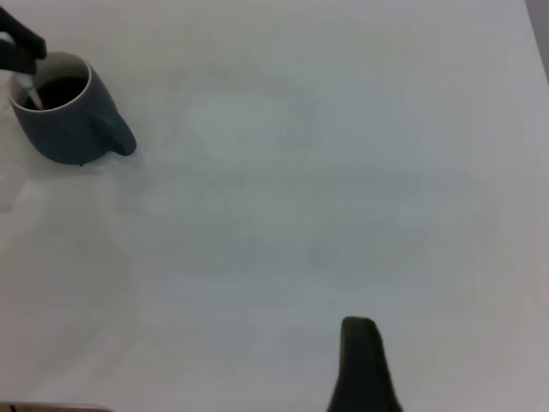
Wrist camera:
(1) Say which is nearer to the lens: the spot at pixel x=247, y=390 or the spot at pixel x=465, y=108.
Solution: the spot at pixel x=247, y=390
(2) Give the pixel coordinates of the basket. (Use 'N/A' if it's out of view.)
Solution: N/A
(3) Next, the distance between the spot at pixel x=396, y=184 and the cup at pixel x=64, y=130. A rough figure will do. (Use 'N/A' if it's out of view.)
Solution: roughly 13 inches
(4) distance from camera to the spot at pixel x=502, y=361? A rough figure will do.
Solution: roughly 18 inches
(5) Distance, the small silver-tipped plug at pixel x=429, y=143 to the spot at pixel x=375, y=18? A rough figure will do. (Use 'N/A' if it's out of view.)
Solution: N/A
